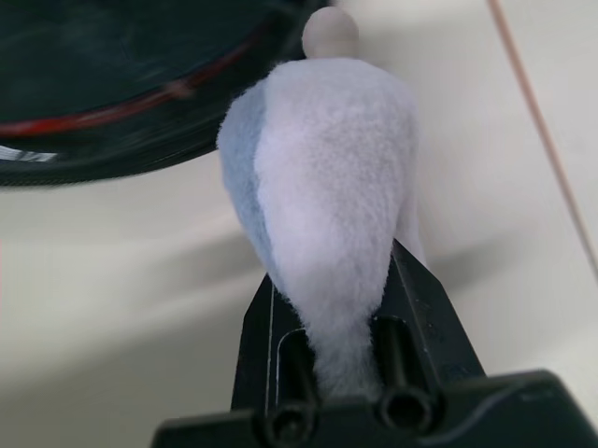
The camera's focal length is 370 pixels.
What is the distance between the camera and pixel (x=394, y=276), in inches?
Around 2.6 in.
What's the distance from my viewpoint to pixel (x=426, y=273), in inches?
Around 2.7 in.
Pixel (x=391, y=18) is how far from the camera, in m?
Around 0.135 m.
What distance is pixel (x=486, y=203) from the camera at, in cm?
Around 14.5 cm.
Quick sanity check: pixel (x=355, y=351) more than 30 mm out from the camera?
Yep.
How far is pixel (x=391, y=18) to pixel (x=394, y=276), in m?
Around 0.111 m.
